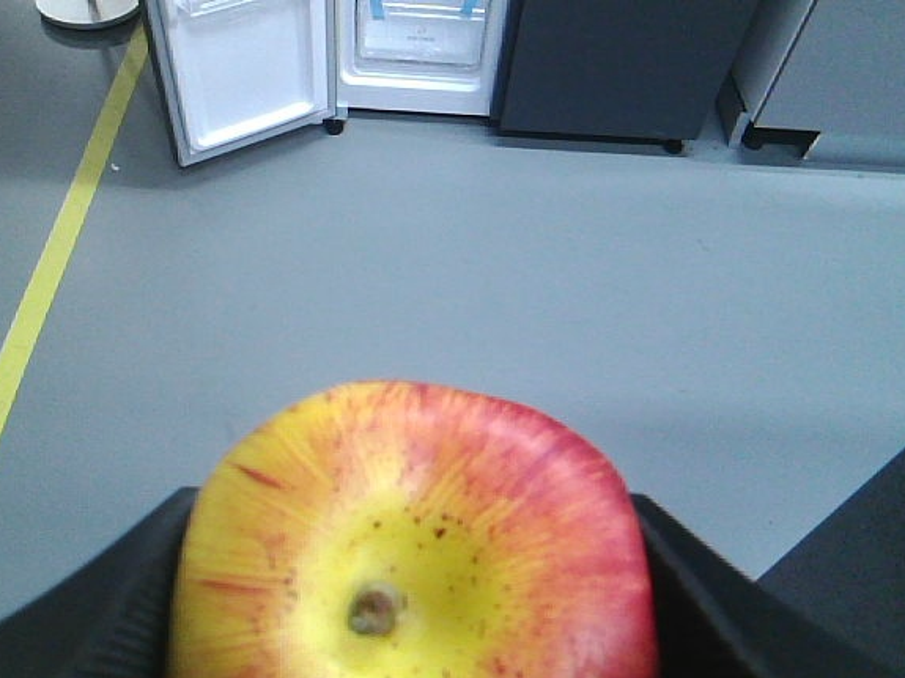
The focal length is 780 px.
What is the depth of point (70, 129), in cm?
178.0
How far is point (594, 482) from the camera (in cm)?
10.5
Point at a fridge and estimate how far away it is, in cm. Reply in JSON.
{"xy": [251, 71], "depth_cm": 158.6}
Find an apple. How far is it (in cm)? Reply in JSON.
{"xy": [411, 578], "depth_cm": 9.8}
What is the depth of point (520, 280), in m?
1.587
